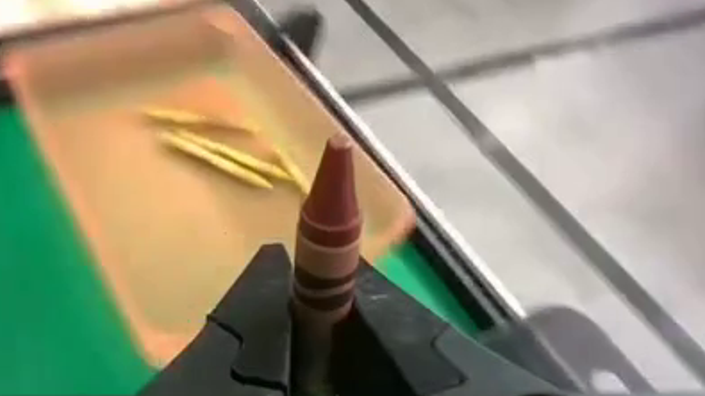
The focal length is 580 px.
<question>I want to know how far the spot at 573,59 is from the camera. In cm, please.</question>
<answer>About 231.0 centimetres</answer>
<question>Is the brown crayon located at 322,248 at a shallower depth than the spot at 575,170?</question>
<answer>Yes</answer>
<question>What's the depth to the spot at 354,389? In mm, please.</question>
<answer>About 86 millimetres</answer>
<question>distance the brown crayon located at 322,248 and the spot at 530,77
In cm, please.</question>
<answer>About 223.1 centimetres</answer>
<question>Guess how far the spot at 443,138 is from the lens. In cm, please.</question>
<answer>About 183.9 centimetres</answer>
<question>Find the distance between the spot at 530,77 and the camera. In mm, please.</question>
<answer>About 2171 millimetres</answer>
